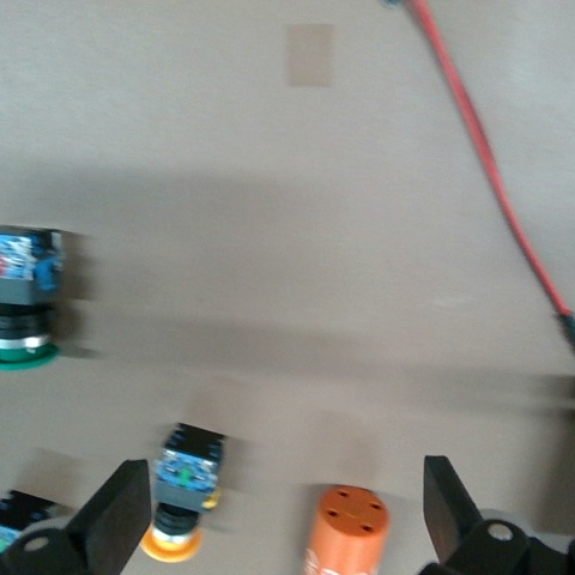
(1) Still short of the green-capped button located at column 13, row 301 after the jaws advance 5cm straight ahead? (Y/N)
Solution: Y
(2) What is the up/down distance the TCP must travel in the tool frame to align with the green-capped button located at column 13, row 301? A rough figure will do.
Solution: up 5cm
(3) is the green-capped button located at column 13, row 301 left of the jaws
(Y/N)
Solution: Y
